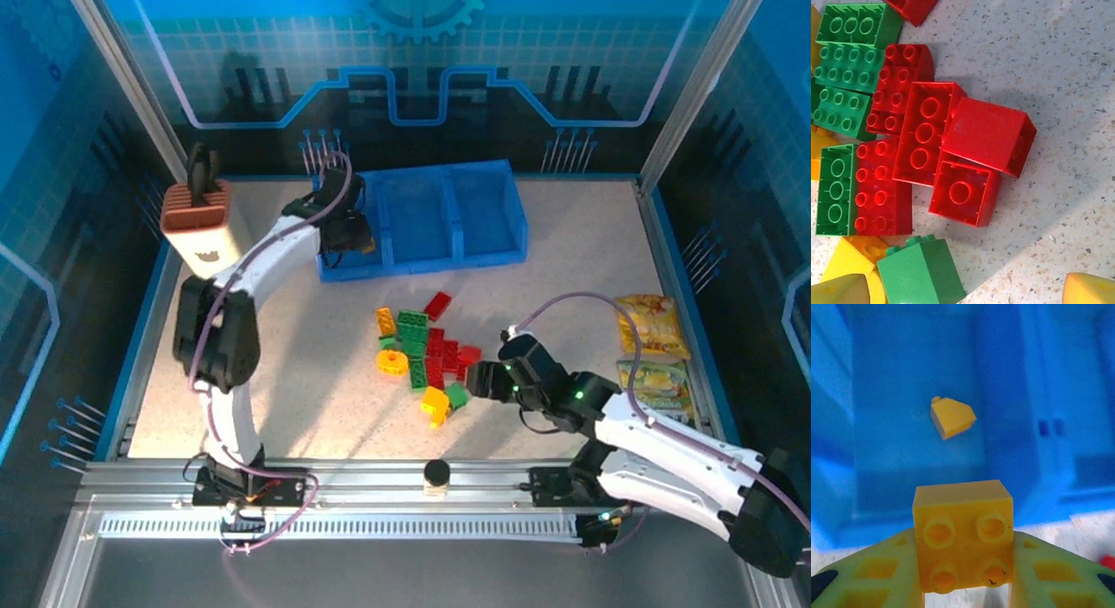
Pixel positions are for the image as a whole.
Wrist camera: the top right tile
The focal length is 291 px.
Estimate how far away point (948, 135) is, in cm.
15.8
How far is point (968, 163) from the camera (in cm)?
17.0
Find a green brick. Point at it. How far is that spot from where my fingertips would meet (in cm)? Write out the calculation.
Where the fingertips would meet: pixel (965, 288), depth: about 9.3 cm
Green brick: pixel (920, 279), depth: about 15.5 cm
Ahead = object depth - fingertip depth = 15.5 - 9.3 = 6.2 cm
Right of the fingertips: about -2.3 cm
Down from the fingertips: about 1.8 cm
Total distance = sqrt(ahead^2 + right^2 + down^2) = sqrt(6.2^2 + (-2.3)^2 + 1.8^2) = 6.9 cm
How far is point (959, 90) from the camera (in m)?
0.18
